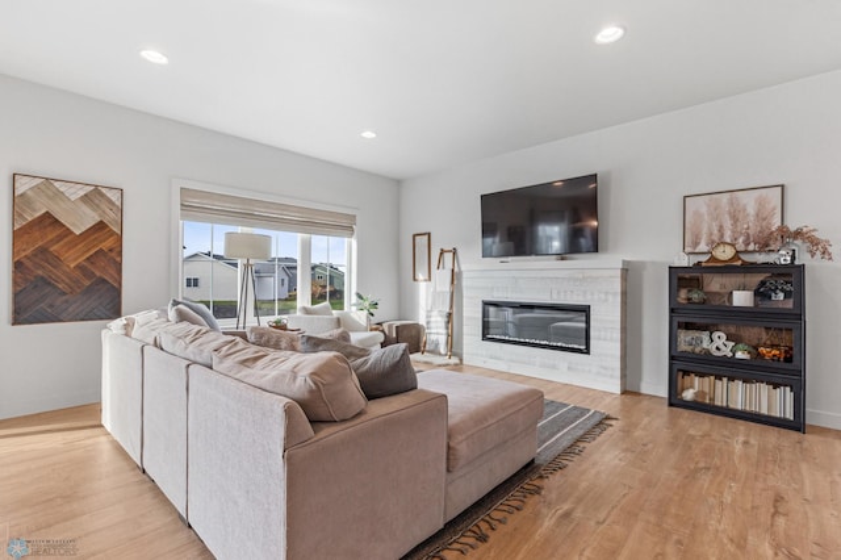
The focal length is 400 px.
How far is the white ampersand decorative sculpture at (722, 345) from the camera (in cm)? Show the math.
Edges: (721, 331), (721, 356)
Actual span ≈ 21.3 cm
Span in pixels = 356 − 331 = 25 px
Distance from the camera = focal length × actual span / span in pixels = 400 × 21.3 / 25 = 340.8 cm
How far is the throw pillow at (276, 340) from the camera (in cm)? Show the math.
Edges: (246, 333), (300, 342)
Actual span ≈ 26.8 cm
Span in pixels = √((300 − 246)² + (342 − 333)²) = 55 px
Distance from the camera = focal length × actual span / span in pixels = 400 × 26.8 / 55 = 194.9 cm
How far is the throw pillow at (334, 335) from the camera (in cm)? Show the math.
Edges: (317, 335), (350, 342)
Actual span ≈ 16.5 cm
Span in pixels = √((350 − 317)² + (342 − 335)²) = 34 px
Distance from the camera = focal length × actual span / span in pixels = 400 × 16.5 / 34 = 194.1 cm
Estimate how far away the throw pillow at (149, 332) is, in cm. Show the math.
Edges: (135, 324), (171, 324)
Actual span ≈ 22.0 cm
Span in pixels = 171 − 135 = 36 px
Distance from the camera = focal length × actual span / span in pixels = 400 × 22.0 / 36 = 244.4 cm
